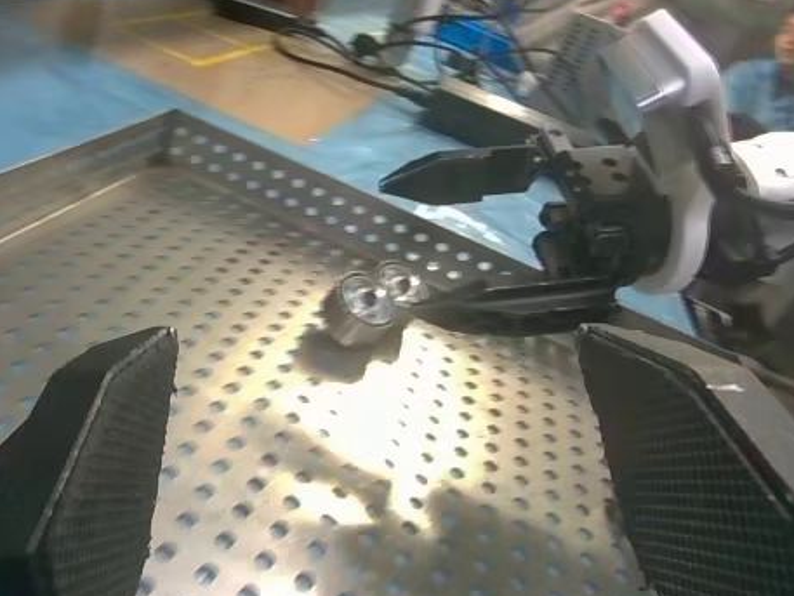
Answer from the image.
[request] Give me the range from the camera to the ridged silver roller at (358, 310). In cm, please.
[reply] approx. 34.1 centimeters
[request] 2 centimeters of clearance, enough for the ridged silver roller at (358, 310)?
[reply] no
